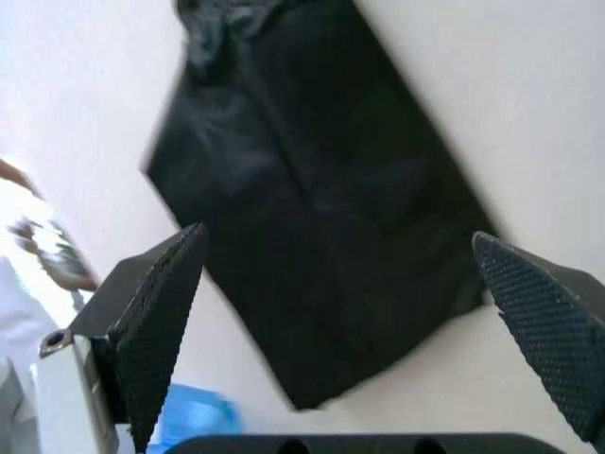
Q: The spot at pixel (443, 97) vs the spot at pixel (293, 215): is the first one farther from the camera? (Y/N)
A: N.
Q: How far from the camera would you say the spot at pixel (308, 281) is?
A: 43.6 centimetres.
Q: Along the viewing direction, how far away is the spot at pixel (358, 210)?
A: 40.1 centimetres.
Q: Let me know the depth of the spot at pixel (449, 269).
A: 39.3 centimetres.
